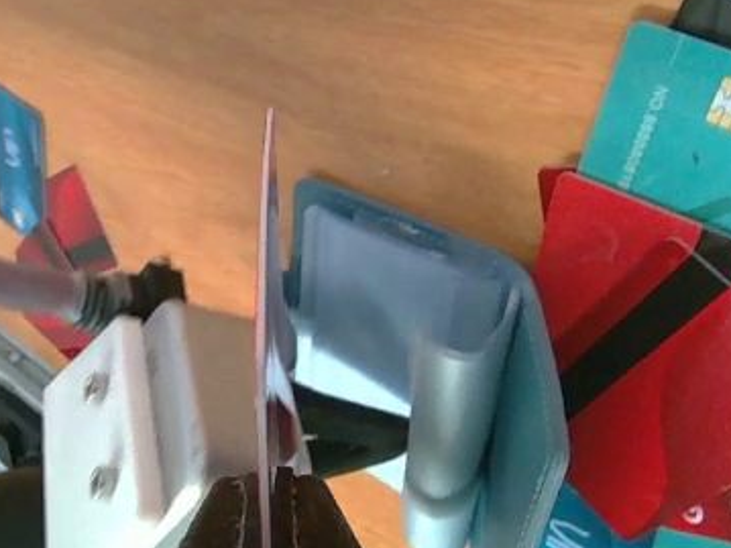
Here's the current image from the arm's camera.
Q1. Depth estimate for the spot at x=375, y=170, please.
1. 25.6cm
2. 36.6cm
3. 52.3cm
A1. 1

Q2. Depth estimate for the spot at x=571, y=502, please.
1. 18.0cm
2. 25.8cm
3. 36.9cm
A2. 2

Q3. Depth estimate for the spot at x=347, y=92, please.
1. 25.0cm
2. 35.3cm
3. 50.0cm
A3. 1

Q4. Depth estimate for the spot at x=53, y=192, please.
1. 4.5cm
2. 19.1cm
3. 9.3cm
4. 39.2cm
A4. 4

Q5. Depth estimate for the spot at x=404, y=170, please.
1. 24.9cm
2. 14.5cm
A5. 1

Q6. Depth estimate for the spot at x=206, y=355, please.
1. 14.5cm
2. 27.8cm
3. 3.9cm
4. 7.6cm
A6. 1

